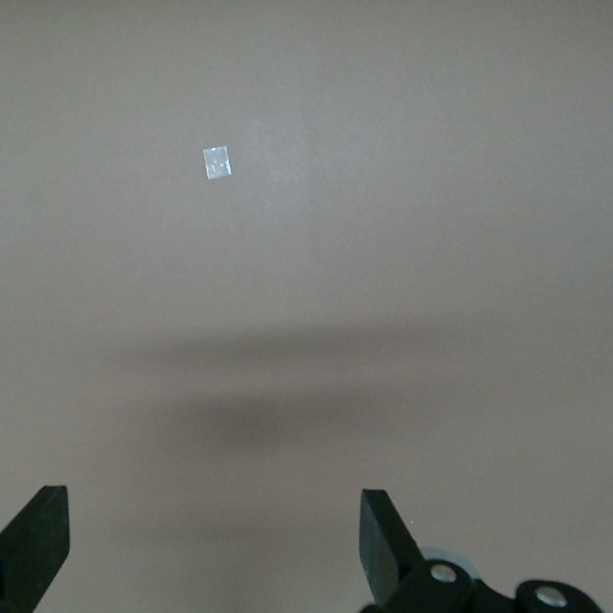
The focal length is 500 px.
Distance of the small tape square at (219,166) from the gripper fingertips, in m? 0.392 m
